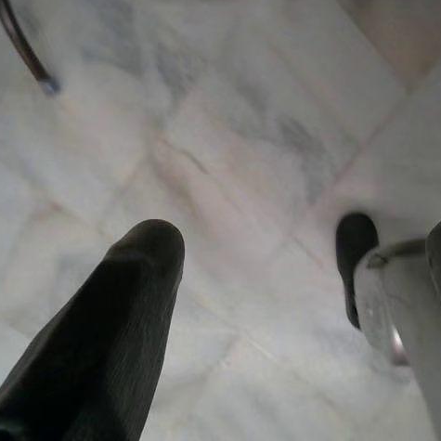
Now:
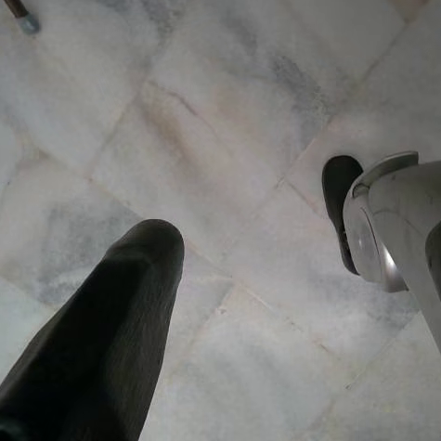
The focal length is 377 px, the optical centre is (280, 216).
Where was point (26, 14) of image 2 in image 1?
[47, 77]
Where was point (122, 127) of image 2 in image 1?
[134, 183]
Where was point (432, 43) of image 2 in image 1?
[433, 110]
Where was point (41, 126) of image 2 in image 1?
[55, 180]
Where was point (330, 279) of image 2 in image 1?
[334, 334]
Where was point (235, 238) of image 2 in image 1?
[242, 291]
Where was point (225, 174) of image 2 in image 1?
[233, 229]
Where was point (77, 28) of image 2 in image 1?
[95, 89]
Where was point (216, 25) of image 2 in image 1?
[228, 90]
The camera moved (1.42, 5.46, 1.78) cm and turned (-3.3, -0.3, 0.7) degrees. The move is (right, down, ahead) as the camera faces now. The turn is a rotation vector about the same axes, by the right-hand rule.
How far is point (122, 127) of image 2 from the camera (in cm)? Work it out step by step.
Match in image 1: (134, 183)
Lens distortion: small
Without the rotation = (134, 183) rotated by (3.3, 0.3, -0.7) degrees = (135, 163)
Disparity in y = 163 − 127 = 36 px
Pixels from centre = 163 − 216 = -53 px
Depth = (focal length × move down − pixels from centre × move ahead) ÷ disparity = (377 × 5.46 − (-53) × 1.78) ÷ 36 = (2058.42 − (-94.34)) ÷ 36 = 2152.76 ÷ 36 = 59.8 cm
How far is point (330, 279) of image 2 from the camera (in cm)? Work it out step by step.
Match in image 1: (334, 334)
Lens distortion: small
Without the rotation = (334, 334) rotated by (3.3, 0.3, -0.7) degrees = (336, 310)
Disparity in y = 310 − 279 = 31 px
Pixels from centre = 310 − 216 = 94 px
Depth = (focal length × move down − pixels from centre × move ahead) ÷ disparity = (377 × 5.46 − 94 × 1.78) ÷ 31 = (2058.42 − 167.32) ÷ 31 = 1891.1 ÷ 31 = 61.0 cm
